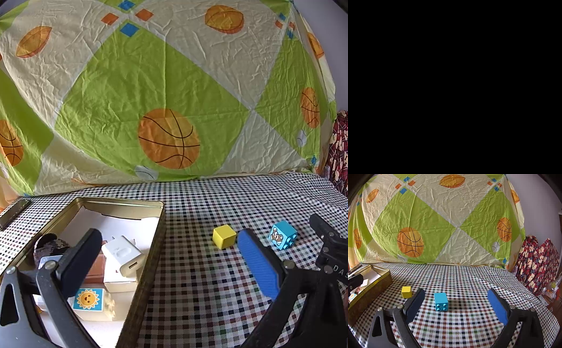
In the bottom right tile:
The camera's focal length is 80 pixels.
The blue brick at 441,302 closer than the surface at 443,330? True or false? False.
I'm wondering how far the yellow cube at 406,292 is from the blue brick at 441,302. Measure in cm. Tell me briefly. Straight line: 10.7 centimetres.
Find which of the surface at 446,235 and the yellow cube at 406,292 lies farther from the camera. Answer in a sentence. The surface at 446,235 sits farther back.
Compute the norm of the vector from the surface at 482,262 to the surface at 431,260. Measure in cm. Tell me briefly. 29.7 centimetres
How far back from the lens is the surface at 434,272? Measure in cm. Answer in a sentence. The camera is 37.0 centimetres from the surface at 434,272.
